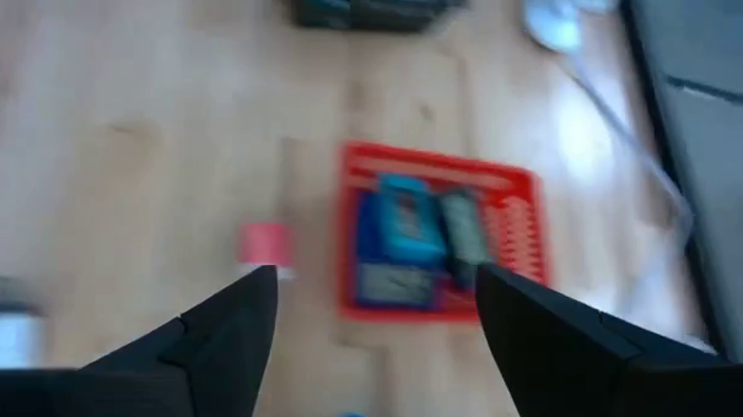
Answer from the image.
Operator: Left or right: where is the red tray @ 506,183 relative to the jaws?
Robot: right
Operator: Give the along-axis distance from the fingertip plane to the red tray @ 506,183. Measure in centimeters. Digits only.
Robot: 19.2
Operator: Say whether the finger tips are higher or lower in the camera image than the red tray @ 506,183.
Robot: lower
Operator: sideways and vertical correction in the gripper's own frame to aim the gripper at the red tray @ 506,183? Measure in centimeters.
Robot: 10.7 right / 2.5 down
